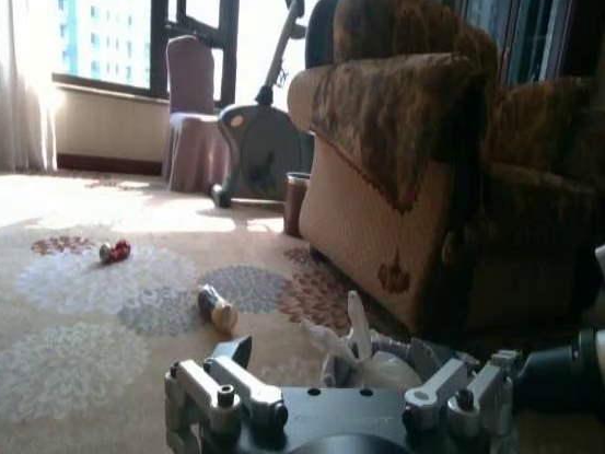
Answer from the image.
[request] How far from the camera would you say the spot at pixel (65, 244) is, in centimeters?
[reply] 147.9
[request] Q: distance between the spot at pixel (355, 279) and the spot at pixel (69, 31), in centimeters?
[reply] 284.3
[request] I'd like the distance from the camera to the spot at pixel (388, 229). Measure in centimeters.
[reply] 116.4
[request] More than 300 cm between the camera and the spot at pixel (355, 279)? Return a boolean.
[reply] False
